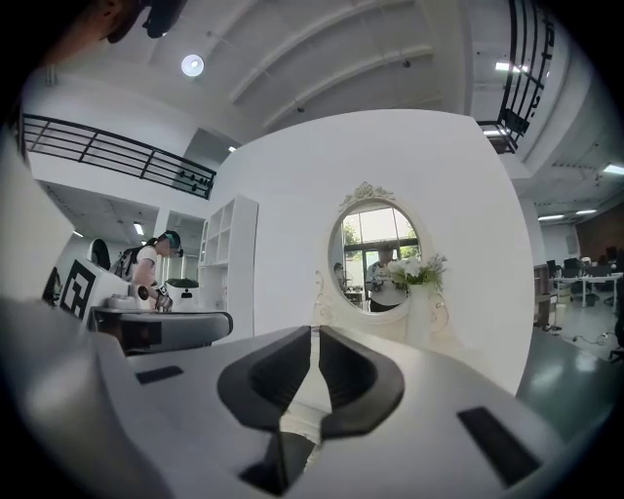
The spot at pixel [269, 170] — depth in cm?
143
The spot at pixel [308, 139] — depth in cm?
116
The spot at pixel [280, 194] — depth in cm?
123
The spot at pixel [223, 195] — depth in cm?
220
